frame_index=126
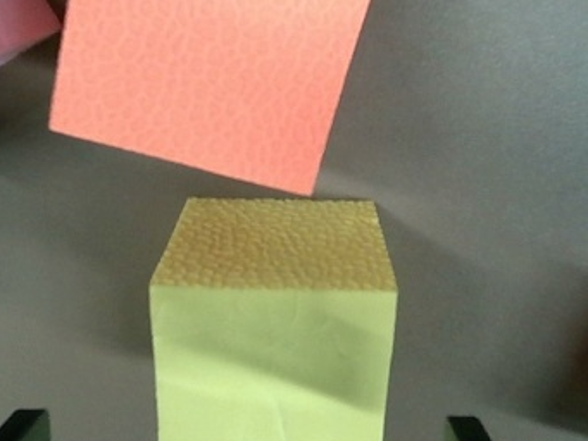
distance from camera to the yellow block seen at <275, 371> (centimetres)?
About 16.9 centimetres
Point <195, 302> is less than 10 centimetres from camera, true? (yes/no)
No
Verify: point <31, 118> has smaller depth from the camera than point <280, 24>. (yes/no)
No
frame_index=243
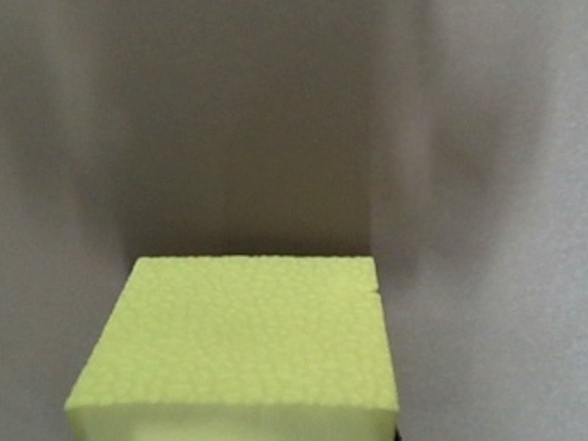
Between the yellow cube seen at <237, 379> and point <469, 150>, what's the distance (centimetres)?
About 7.6 centimetres
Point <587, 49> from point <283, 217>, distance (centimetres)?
About 8.2 centimetres
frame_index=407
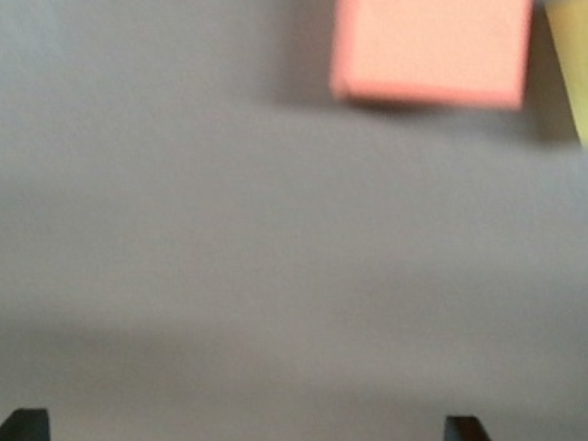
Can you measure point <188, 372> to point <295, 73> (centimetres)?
About 13.8 centimetres
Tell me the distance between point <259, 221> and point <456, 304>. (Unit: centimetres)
About 9.4 centimetres
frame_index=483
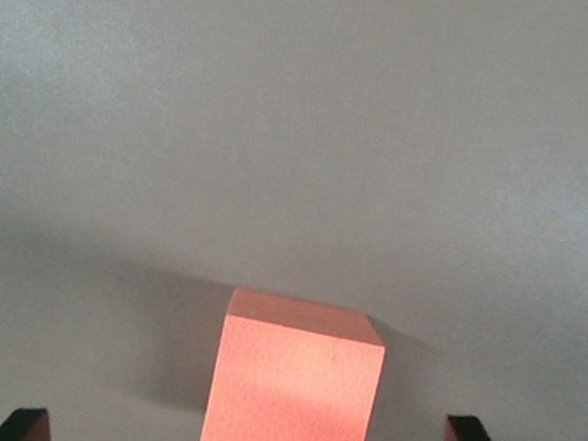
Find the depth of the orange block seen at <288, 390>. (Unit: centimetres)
About 24.7 centimetres
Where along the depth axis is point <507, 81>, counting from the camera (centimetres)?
About 29.9 centimetres
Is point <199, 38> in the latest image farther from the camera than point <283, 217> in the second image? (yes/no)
Yes
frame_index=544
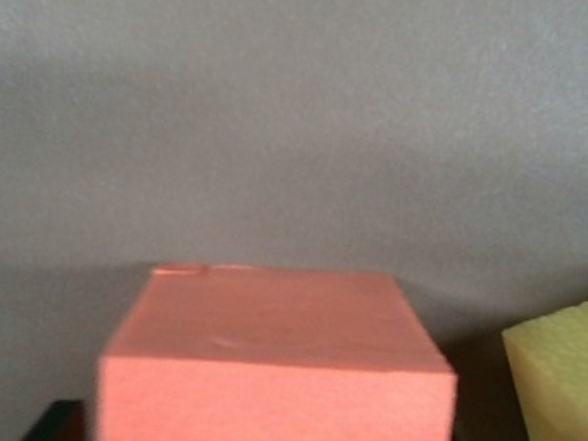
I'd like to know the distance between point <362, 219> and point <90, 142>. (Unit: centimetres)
About 7.0 centimetres
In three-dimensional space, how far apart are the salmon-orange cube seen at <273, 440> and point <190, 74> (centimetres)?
About 9.0 centimetres
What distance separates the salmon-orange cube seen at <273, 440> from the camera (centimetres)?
About 11.1 centimetres
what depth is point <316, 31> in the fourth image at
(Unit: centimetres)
About 29.7 centimetres
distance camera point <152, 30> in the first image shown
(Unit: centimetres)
About 13.6 centimetres
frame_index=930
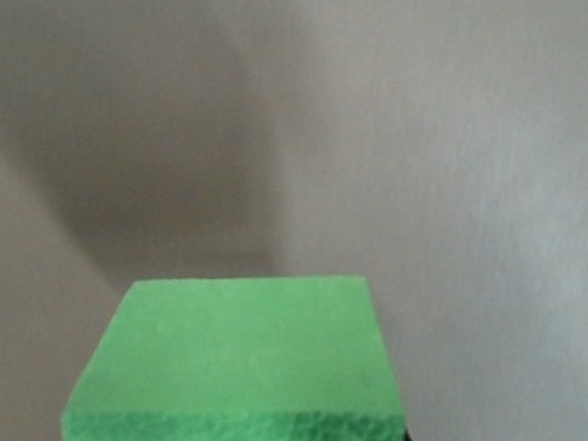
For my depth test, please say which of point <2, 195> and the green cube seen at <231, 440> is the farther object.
Point <2, 195>
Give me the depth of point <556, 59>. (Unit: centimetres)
About 20.9 centimetres
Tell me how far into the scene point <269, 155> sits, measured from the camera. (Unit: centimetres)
About 22.3 centimetres
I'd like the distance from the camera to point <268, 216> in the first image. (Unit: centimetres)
About 20.2 centimetres
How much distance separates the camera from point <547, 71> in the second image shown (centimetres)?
About 14.4 centimetres
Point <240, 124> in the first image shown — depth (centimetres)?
About 14.3 centimetres
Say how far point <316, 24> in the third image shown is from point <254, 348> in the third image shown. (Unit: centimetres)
About 14.2 centimetres
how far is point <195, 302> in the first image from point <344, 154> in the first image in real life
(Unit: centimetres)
About 7.4 centimetres
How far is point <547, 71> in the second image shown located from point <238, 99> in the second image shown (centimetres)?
About 7.2 centimetres
